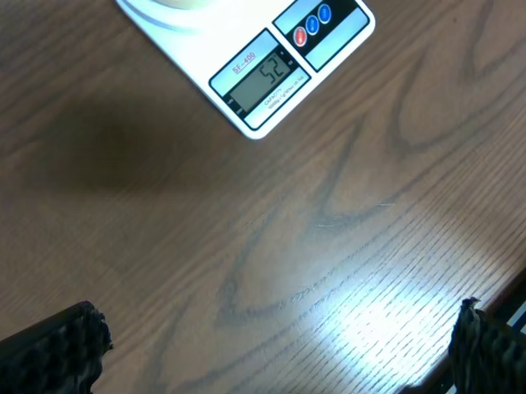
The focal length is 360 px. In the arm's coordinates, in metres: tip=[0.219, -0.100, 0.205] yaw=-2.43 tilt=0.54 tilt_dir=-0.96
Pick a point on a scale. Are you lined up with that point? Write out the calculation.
Scale: pixel (258, 49)
Where the gripper would land: (266, 261)
Error right in the image: about -0.009 m
Error up in the image: about 0.174 m
Image right, in the arm's axes = (cos(yaw), sin(yaw)) = (cos(-2.43), sin(-2.43)) = (-0.757, -0.653)
Image up, in the arm's axes = (-sin(yaw), cos(yaw)) = (0.653, -0.757)
Move = error right * image right + error up * image up = -0.009 * (-0.757, -0.653) + 0.174 * (0.653, -0.757) = (0.120, -0.126) m
Target = tip + move = (0.219, -0.100) + (0.120, -0.126) = (0.339, -0.226) m
Distance to move = sqrt(0.120^2 + (-0.126)^2) = 0.174 m
Lined up (within 0.02 m)? 0.174 >= 0.02, so no
